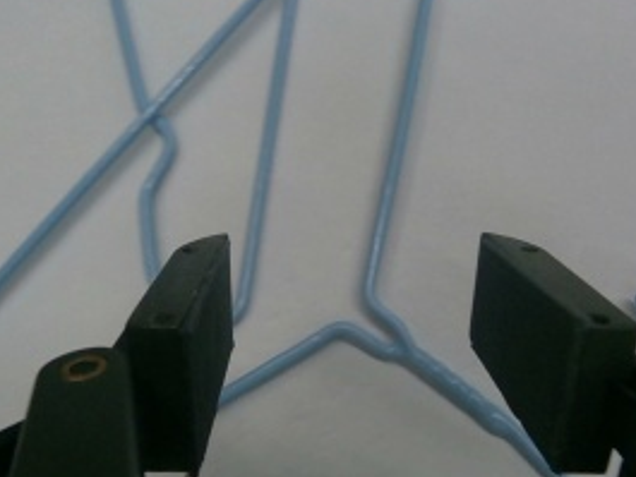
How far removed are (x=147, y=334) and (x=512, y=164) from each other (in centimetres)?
14.1

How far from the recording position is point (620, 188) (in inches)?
6.58

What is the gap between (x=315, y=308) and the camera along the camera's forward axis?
162 millimetres

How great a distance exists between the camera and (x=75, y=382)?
0.207 ft

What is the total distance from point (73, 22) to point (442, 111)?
15.3cm

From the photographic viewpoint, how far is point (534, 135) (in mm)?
176

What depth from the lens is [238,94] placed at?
19.3cm

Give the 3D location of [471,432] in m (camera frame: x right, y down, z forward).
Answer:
(0.043, 0.054, 0.145)

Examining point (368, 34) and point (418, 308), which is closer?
point (418, 308)

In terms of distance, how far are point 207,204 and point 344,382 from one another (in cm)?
7.5

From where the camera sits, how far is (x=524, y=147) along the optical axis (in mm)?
175

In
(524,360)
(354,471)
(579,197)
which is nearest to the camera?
(524,360)

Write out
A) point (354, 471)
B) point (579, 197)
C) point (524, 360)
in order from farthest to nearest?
1. point (579, 197)
2. point (354, 471)
3. point (524, 360)

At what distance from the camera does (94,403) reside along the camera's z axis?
0.06 metres

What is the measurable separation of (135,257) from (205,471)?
0.236 feet

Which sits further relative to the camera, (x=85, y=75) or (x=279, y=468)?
(x=85, y=75)

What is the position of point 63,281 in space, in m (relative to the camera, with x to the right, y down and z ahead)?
(-0.086, 0.015, 0.173)

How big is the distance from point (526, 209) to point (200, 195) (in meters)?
0.11

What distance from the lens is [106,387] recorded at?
0.205 ft

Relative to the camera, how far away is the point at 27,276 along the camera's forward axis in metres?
0.17

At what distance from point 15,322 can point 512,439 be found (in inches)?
6.22

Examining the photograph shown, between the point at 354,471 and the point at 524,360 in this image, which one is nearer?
the point at 524,360

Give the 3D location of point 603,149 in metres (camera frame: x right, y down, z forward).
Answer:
(0.093, -0.029, 0.172)
